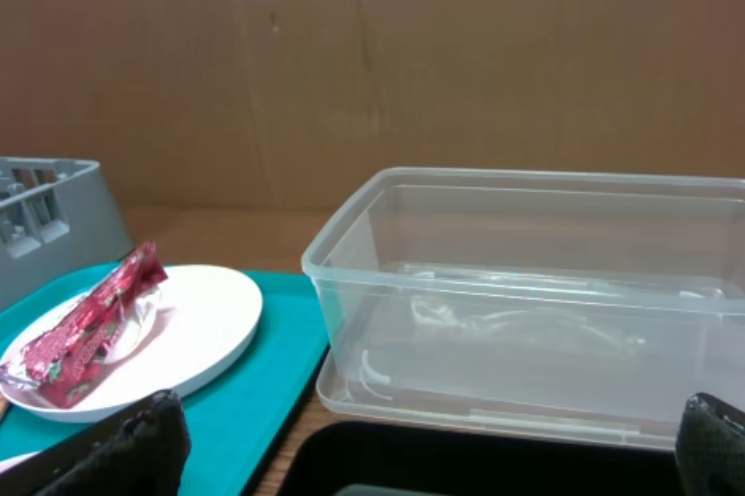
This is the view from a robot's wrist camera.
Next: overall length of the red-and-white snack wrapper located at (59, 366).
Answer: Estimated 13 centimetres.
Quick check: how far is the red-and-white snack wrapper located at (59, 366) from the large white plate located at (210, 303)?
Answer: That's roughly 13 centimetres.
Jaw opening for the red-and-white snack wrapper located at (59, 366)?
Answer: About 5 centimetres, judging by the image.
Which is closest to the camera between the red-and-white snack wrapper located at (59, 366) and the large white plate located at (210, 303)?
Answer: The red-and-white snack wrapper, it seems.
